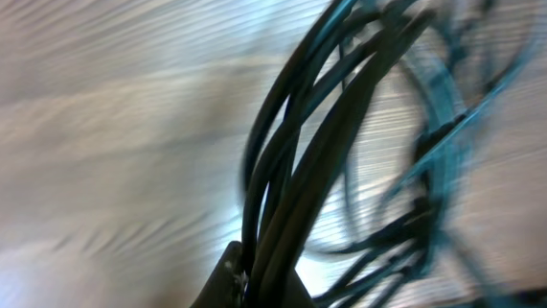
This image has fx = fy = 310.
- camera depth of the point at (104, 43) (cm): 31
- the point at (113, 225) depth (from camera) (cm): 36
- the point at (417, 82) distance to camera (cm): 34
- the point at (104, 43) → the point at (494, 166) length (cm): 46
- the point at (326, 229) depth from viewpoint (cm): 39
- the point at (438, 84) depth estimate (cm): 35
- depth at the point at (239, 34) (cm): 32
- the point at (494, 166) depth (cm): 38
